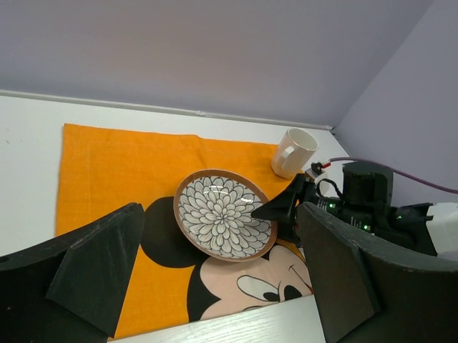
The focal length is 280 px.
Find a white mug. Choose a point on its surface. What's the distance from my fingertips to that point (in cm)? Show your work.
Where the fingertips would meet: at (220, 206), depth ≈ 14.9 cm
White mug: at (298, 146), depth ≈ 62.6 cm
Forward = object depth − fingertip depth = 62.6 − 14.9 = 47.7 cm
Right of the fingertips ≈ 15.6 cm
Down from the fingertips ≈ -8.2 cm
Total distance = √(forward² + right² + down²) = √(47.7² + 15.6² + (-8.2)²) = 50.9 cm
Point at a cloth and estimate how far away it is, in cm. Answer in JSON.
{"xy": [111, 168], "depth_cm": 52.7}
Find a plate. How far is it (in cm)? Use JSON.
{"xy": [215, 200], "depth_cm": 56.4}
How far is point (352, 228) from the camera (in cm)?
10.3
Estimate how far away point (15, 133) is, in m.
0.51
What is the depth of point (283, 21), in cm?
67.2
